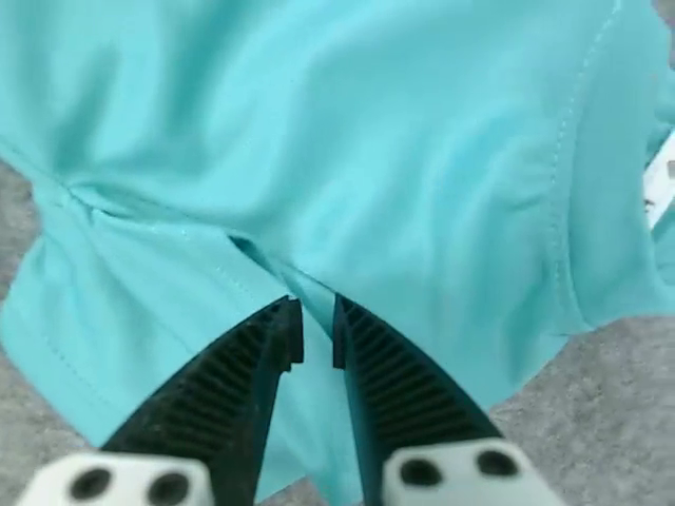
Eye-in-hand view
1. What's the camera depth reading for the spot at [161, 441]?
8.2 centimeters.
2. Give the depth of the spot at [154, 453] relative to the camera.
7.9 centimeters.
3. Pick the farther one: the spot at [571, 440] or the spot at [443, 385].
The spot at [571, 440].
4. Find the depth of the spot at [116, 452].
7.8 centimeters.
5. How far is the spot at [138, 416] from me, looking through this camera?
8.6 centimeters.
